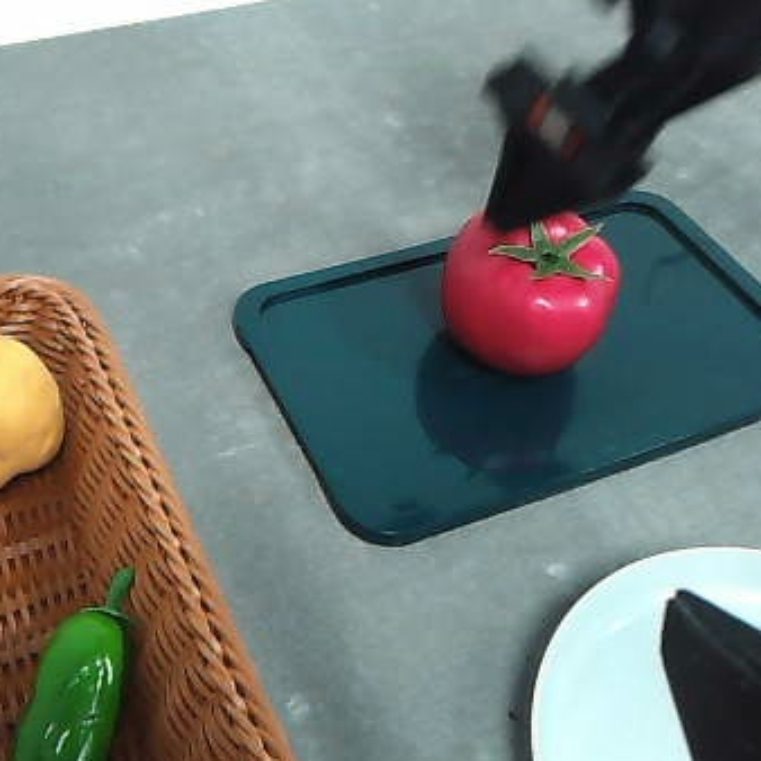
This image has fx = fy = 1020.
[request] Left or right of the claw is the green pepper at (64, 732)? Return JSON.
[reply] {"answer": "left"}
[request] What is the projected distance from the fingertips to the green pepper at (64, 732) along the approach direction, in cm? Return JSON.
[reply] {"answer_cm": 16.5}
